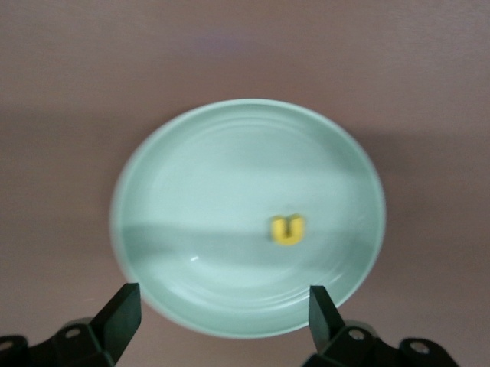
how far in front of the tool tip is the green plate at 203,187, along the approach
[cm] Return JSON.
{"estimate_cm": 6.8}
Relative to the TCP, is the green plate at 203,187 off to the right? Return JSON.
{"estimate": false}
